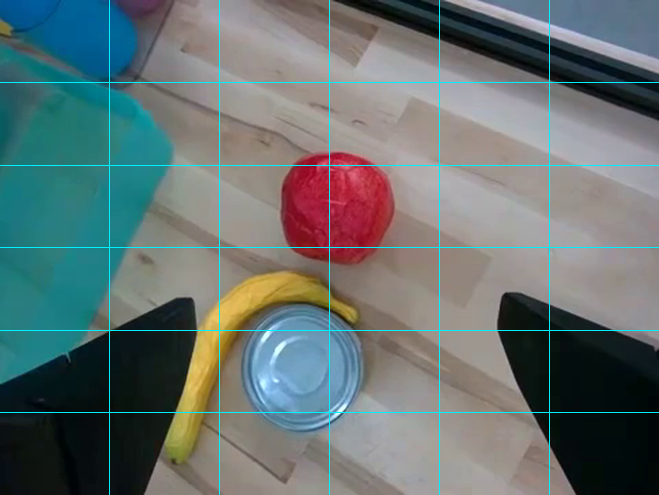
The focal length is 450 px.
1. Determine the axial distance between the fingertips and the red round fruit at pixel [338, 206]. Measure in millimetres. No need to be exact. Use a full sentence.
Along the tool axis, the red round fruit at pixel [338, 206] sits beyond the tool tip by 173 mm.
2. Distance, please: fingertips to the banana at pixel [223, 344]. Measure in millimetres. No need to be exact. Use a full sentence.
The banana at pixel [223, 344] lies roughly 237 mm from the fingertips.
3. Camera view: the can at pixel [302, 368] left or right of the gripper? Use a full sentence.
The lateral correction needed for the can at pixel [302, 368] is to the left.
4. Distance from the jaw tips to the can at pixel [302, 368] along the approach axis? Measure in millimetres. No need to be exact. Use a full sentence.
In the gripper's forward direction, the gap from the tips to the can at pixel [302, 368] measures 165 mm.
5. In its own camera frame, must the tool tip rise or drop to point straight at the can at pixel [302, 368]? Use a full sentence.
Per the wrist feed, pointing the jaws at the can at pixel [302, 368] needs a move down.
